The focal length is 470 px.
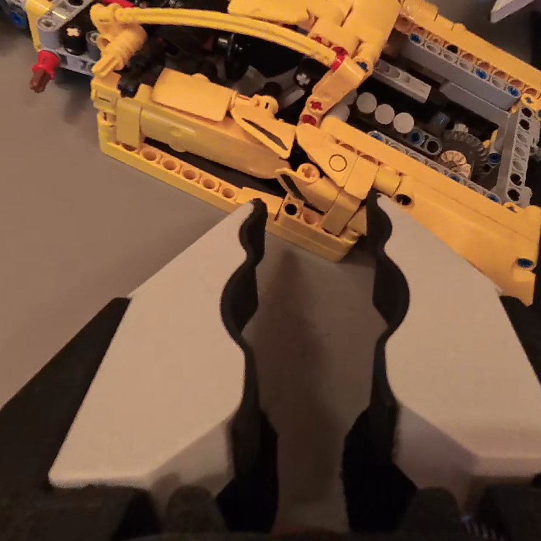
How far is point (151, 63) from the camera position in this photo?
0.522ft

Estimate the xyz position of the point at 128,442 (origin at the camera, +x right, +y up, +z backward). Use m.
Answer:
(-0.019, -0.024, -0.071)

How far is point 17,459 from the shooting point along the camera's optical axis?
0.232 ft

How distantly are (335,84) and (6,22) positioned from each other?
0.467 feet

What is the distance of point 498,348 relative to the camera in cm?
7.9

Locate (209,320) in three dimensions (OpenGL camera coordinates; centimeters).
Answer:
(-1.0, -0.9, -9.0)

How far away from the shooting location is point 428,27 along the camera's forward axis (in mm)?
190

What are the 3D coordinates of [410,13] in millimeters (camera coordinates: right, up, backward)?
(61, 111, -190)

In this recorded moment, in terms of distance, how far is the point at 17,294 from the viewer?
16.0cm

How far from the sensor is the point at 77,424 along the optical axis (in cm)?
7.4

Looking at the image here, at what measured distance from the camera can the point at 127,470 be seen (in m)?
0.067

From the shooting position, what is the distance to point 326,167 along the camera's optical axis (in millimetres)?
150

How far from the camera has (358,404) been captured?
0.550ft

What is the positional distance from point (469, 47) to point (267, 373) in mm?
162
